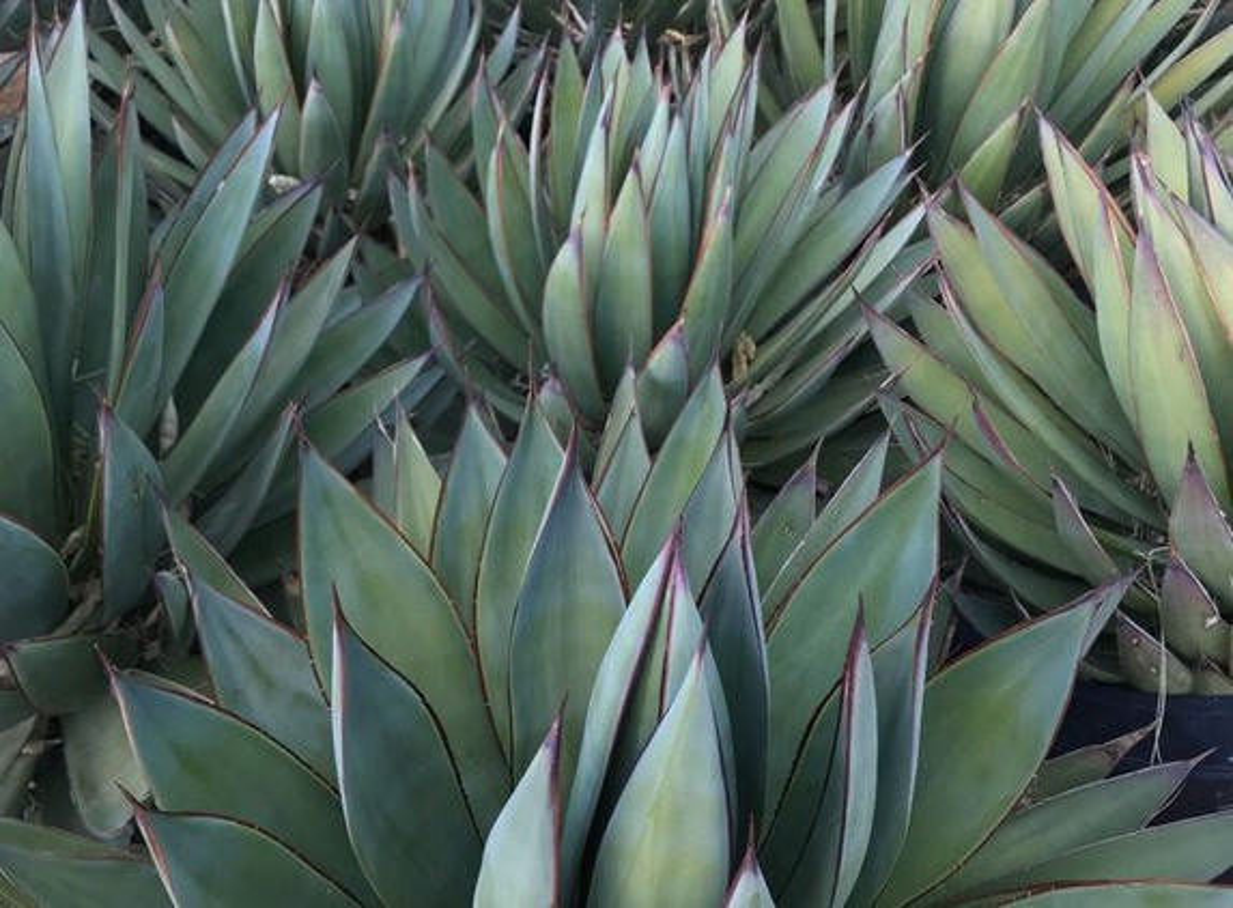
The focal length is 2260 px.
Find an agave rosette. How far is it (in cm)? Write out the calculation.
Pixel: (663, 246)
Edge pixels: (397, 211), (909, 280)
Size in pixels = √((909 − 397)² + (280 − 211)²) = 517 px
True size ≈ 45.0 cm
Depth = focal length × true size ÷ size in pixels = 2260 × 45.0 ÷ 517 = 196.7 cm
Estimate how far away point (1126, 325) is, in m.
1.788
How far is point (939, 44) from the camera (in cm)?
223.0
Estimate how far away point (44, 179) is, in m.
1.658
